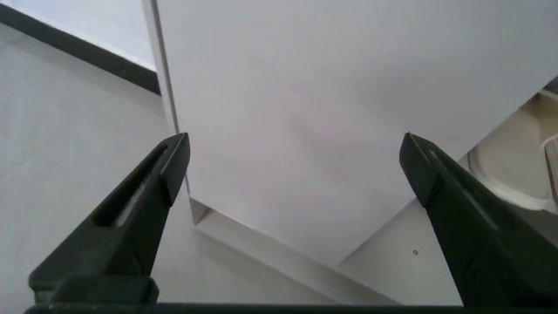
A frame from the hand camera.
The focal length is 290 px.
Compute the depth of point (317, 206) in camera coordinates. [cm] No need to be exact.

37 cm

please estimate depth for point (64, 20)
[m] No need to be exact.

0.74 m

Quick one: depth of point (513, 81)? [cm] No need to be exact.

18 cm

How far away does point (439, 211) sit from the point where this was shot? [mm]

100 mm

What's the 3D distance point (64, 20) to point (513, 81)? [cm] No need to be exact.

96 cm

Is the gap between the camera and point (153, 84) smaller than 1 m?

Yes

